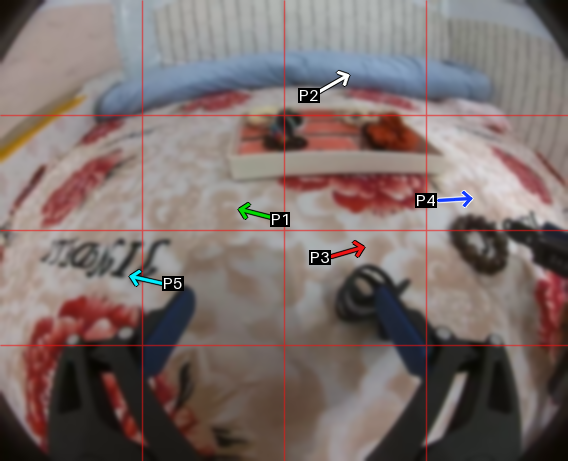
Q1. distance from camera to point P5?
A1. 0.172 m.

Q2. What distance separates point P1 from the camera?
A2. 0.238 m.

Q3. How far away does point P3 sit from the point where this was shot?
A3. 0.195 m.

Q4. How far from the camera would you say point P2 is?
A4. 0.682 m.

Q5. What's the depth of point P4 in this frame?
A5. 0.247 m.

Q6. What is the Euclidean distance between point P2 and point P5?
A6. 0.907 m.

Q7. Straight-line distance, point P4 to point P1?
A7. 0.338 m.

